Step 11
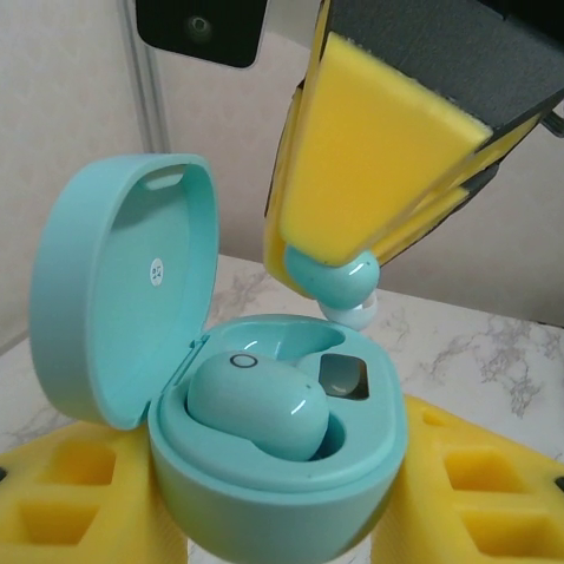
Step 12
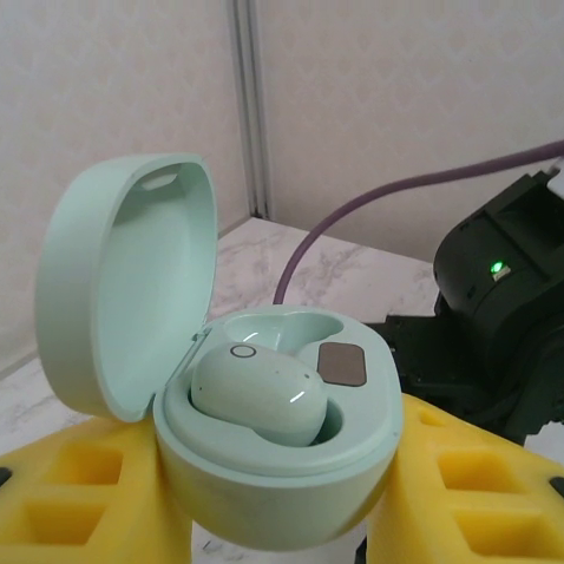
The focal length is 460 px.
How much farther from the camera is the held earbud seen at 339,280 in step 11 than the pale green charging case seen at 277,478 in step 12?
0.027 m
